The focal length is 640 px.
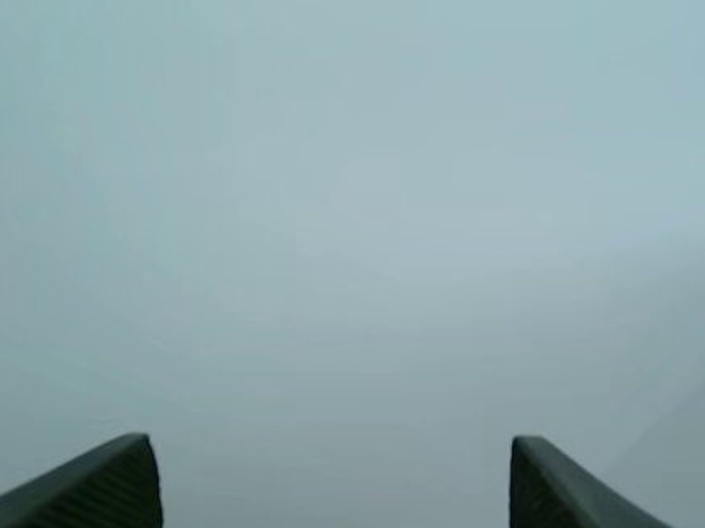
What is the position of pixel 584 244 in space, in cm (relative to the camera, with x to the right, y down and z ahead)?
(13.4, -1.1, 35.7)

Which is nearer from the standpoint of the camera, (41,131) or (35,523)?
(35,523)

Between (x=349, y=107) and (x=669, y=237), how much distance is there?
20.2 centimetres

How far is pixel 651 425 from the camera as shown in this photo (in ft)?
1.142

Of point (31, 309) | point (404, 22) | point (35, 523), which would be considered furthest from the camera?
point (404, 22)

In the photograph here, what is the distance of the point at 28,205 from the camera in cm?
33.5

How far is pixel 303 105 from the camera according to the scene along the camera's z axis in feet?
1.157

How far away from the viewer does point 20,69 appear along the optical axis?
341mm

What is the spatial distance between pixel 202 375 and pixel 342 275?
0.295 feet

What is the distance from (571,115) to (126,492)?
332 millimetres

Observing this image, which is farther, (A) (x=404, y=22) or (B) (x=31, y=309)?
(A) (x=404, y=22)

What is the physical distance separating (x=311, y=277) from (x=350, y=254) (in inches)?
0.97

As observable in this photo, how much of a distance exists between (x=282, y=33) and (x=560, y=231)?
19.0cm

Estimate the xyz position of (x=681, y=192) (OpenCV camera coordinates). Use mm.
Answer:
(196, -43, 364)

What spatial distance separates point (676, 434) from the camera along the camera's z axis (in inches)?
13.72

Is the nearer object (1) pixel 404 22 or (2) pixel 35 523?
(2) pixel 35 523

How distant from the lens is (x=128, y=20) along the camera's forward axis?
34.9cm

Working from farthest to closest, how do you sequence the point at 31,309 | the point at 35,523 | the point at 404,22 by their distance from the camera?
the point at 404,22, the point at 31,309, the point at 35,523

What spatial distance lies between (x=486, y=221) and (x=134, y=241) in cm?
18.9

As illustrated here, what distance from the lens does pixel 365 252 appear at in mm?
347

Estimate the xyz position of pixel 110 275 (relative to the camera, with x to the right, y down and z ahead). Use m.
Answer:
(-0.123, 0.006, 0.335)

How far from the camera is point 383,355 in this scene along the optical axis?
0.342 meters

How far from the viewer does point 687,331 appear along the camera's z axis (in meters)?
0.355
